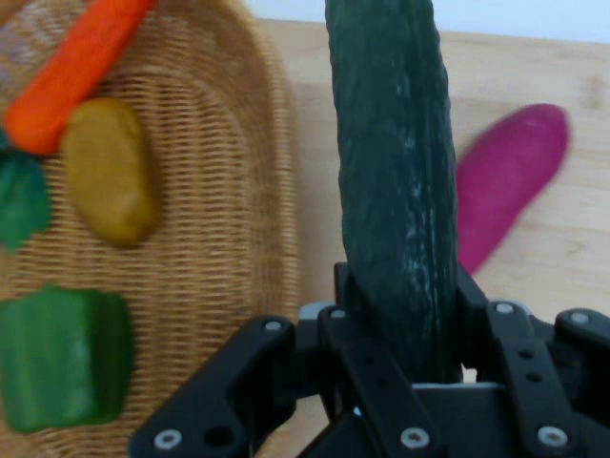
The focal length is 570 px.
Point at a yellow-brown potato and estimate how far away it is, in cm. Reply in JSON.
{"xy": [112, 186], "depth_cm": 34.7}
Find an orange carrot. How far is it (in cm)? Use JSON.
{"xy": [36, 116], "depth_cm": 37.1}
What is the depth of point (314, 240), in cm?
35.3
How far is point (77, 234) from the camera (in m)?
0.386
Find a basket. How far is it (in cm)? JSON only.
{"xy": [200, 73], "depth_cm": 39.0}
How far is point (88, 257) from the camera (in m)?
0.380
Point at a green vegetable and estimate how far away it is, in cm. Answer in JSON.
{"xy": [67, 343], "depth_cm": 31.6}
